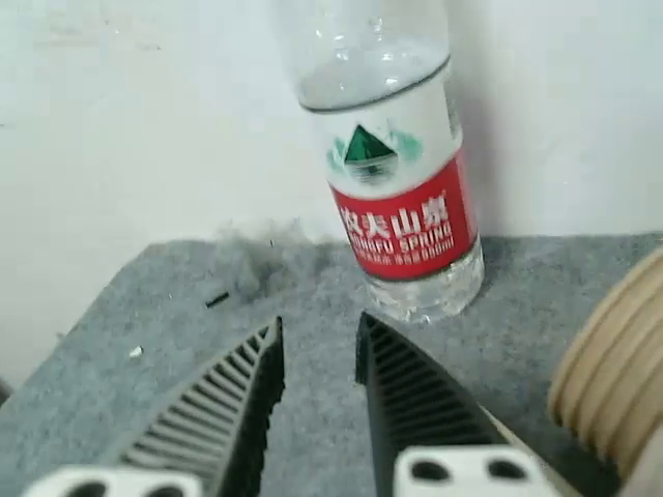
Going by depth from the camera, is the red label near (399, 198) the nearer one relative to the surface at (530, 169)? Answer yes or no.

yes

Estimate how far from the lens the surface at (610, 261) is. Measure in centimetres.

24.6 centimetres

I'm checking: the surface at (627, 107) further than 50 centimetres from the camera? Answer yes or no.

no

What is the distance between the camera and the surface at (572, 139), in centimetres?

23.8 centimetres

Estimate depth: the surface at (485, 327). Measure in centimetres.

23.4 centimetres

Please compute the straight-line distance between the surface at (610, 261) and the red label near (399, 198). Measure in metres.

0.126 metres

